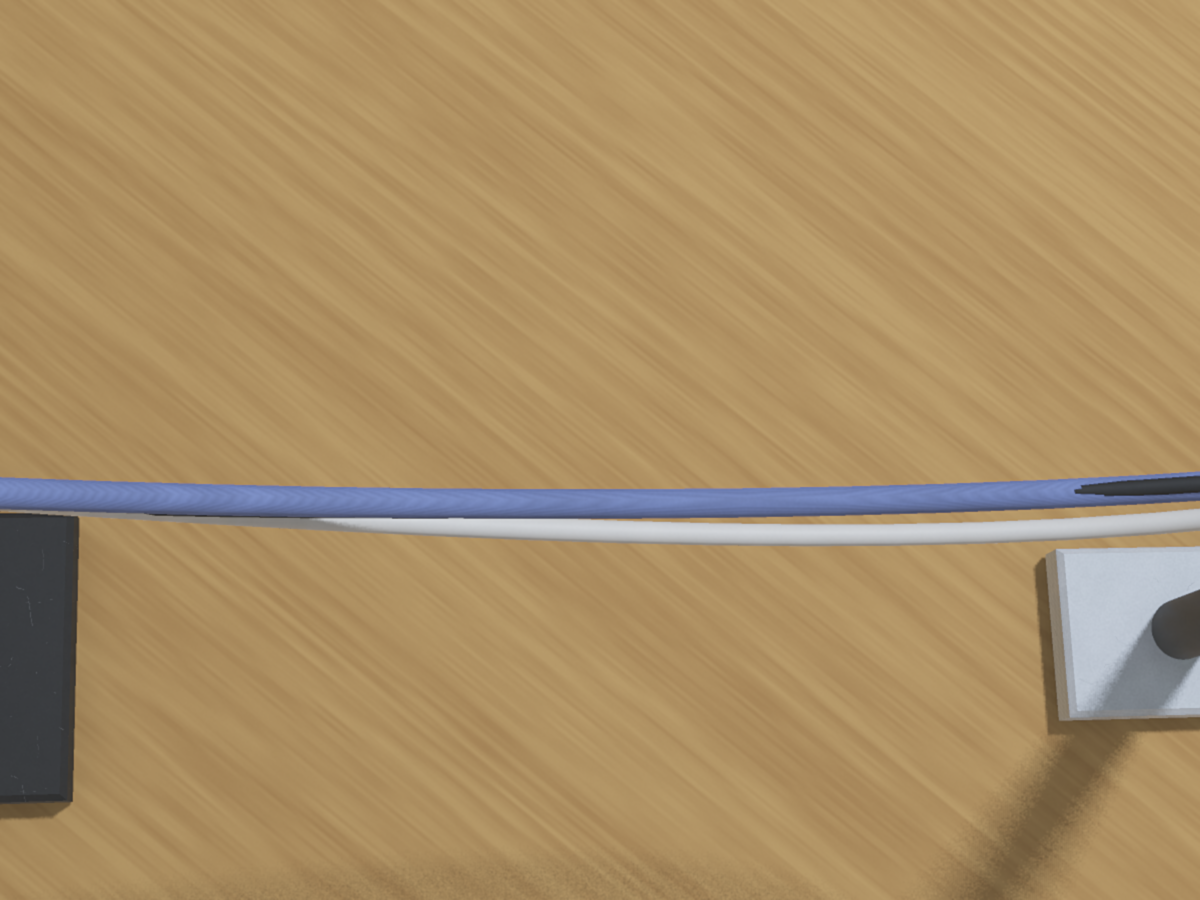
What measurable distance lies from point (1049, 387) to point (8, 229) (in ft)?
1.167

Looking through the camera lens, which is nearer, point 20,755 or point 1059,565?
point 20,755

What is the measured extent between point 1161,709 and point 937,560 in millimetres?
86

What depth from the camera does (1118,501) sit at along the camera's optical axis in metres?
0.406

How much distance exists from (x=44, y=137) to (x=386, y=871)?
0.884 feet

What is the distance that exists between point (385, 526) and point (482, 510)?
0.027m

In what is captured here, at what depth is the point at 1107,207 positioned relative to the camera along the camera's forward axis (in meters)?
0.698

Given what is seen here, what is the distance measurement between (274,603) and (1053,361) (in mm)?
277

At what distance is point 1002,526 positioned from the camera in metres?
0.451

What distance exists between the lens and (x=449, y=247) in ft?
2.202

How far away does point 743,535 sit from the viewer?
0.443m

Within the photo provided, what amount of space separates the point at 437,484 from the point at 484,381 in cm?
3.9

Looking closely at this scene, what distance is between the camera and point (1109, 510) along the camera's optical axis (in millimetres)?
673

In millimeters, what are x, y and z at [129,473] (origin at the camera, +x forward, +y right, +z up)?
(644, -153, -8)

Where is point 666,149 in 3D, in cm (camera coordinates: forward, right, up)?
(68.6, 2.3, 10.4)

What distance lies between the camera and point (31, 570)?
620mm

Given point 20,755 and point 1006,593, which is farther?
point 1006,593

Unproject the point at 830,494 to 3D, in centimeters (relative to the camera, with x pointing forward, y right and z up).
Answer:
(40.6, 4.7, -0.9)

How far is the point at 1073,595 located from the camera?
650mm

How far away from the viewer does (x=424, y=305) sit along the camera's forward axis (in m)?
0.666
